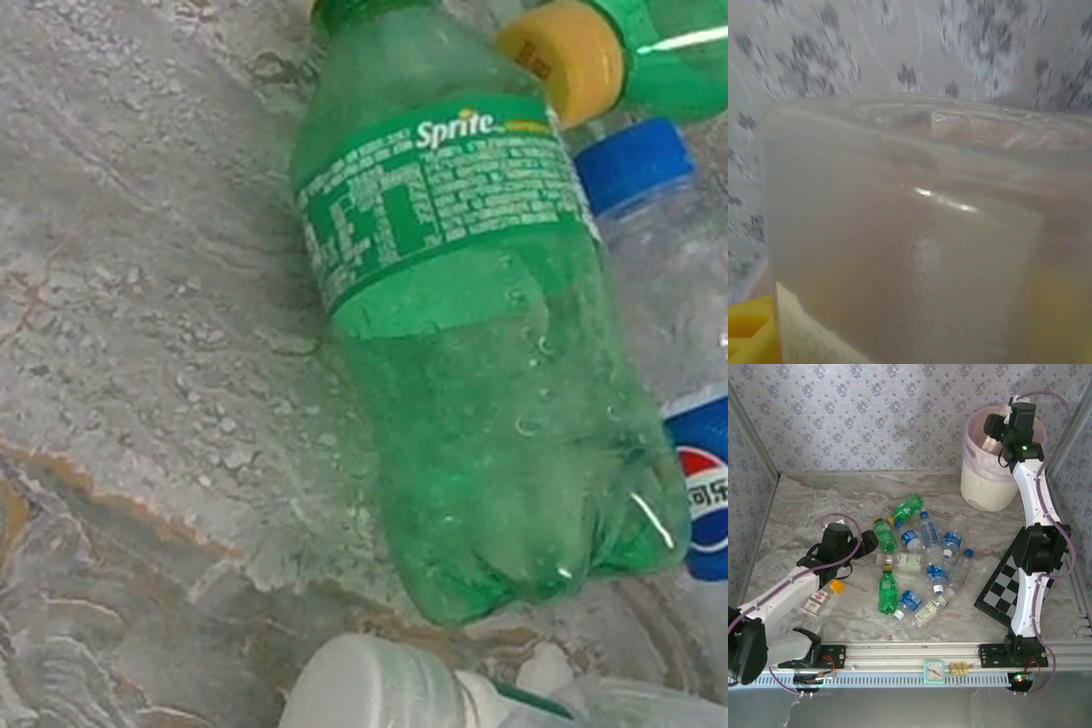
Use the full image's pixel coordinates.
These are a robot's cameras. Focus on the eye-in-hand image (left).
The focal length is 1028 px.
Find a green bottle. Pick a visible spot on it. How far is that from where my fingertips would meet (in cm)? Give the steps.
Where the fingertips would meet: pixel (389, 710), depth ≈ 9.3 cm
Green bottle: pixel (468, 327), depth ≈ 19.7 cm
Forward = object depth - fingertip depth = 19.7 - 9.3 = 10.4 cm
Right of the fingertips ≈ 1.7 cm
Down from the fingertips ≈ -3.5 cm
Distance = √(forward² + right² + down²) = √(10.4² + 1.7² + (-3.5)²) = 11.1 cm
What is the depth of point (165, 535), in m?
0.21
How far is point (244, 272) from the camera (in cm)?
23.4
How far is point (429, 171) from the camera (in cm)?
20.1
